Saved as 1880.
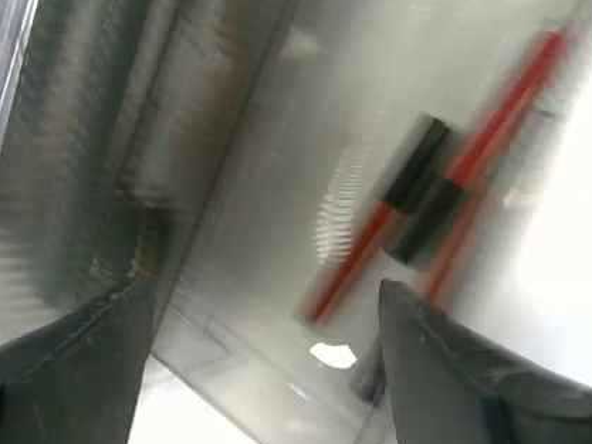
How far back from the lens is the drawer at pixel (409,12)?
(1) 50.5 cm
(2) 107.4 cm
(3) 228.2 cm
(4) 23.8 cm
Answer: 4
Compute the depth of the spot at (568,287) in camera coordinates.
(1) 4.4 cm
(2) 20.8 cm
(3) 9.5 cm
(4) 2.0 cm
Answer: 2
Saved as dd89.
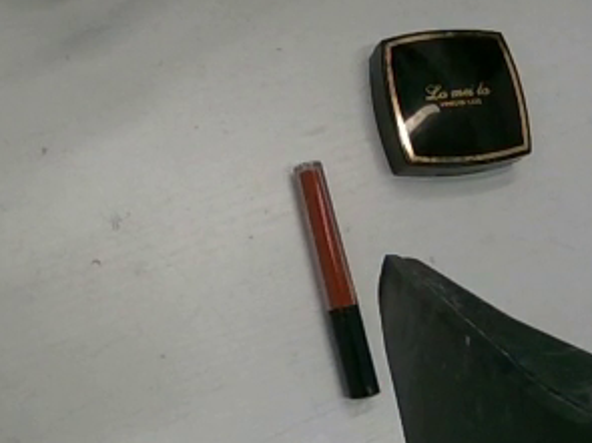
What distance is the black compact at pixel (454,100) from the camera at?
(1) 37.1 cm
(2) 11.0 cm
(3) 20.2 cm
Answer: 1
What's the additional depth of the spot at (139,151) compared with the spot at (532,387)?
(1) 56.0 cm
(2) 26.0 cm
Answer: 2
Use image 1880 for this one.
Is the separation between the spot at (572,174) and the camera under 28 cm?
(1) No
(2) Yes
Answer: 2
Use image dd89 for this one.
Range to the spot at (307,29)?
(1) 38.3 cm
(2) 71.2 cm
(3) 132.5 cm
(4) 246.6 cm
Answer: 1
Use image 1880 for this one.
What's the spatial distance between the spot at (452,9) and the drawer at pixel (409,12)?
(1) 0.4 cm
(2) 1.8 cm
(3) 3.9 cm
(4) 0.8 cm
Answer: 2
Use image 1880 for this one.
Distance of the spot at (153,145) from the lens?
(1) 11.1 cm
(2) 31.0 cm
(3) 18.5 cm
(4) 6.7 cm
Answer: 3
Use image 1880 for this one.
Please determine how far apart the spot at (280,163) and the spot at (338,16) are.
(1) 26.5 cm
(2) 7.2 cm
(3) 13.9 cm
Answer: 2
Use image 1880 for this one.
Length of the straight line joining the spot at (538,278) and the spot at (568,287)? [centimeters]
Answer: 1.1 cm
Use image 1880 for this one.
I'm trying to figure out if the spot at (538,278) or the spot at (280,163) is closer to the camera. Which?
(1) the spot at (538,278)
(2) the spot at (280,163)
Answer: 1
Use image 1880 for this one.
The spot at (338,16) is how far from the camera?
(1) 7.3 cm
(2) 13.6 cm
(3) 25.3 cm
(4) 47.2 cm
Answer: 3
